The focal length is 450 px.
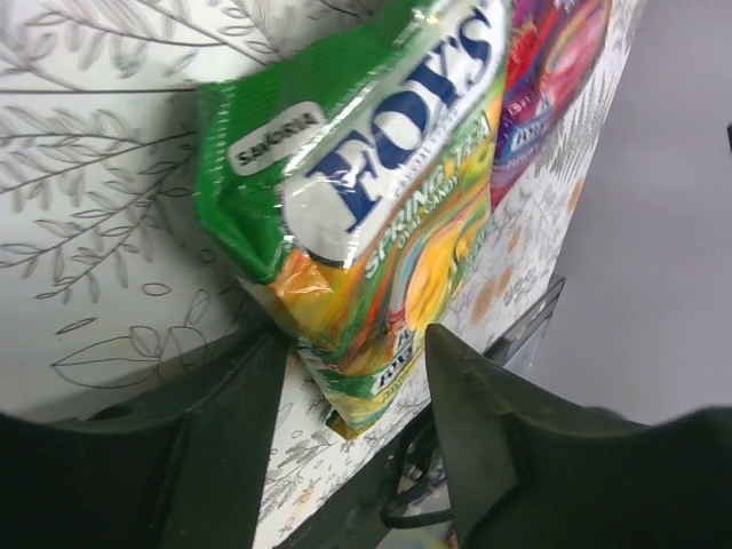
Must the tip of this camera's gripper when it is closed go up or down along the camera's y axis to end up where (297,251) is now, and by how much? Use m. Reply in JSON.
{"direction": "up", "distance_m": 0.024}

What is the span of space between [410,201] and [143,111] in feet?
0.24

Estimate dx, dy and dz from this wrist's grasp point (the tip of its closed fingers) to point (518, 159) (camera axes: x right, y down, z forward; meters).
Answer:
(0.082, -0.077, 0.072)

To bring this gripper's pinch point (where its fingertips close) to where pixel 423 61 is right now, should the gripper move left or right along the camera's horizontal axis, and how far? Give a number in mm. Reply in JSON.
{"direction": "right", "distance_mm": 19}

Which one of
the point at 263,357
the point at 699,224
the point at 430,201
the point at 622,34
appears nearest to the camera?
the point at 263,357

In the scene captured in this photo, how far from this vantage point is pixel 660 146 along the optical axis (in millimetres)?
479

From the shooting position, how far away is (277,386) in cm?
8.9

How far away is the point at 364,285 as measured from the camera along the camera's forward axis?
0.13 metres

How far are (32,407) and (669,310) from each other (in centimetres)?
61.1

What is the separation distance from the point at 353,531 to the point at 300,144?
0.912ft

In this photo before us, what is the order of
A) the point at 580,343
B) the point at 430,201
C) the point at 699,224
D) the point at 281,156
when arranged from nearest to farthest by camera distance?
1. the point at 281,156
2. the point at 430,201
3. the point at 699,224
4. the point at 580,343

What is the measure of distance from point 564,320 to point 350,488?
0.45 m

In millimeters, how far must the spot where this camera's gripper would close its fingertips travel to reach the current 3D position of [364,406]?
38

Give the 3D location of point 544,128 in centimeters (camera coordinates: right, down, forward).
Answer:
(9.3, -7.4, 22.1)

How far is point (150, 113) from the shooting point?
9.2 cm

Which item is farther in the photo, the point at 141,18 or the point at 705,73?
the point at 705,73

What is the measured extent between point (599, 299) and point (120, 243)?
594 mm

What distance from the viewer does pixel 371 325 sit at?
0.14 meters

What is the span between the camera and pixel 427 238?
158 millimetres

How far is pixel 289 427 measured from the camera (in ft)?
0.27

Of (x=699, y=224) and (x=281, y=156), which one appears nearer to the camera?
(x=281, y=156)

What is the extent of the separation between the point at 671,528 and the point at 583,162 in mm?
486

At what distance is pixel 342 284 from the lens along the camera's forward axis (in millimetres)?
119

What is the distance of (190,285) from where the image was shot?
116 millimetres

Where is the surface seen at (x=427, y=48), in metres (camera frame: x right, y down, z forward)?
(0.018, -0.060, 0.116)

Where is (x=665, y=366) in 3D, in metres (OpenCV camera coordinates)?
(0.378, 0.108, 0.545)

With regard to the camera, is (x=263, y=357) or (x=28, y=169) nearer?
(x=28, y=169)
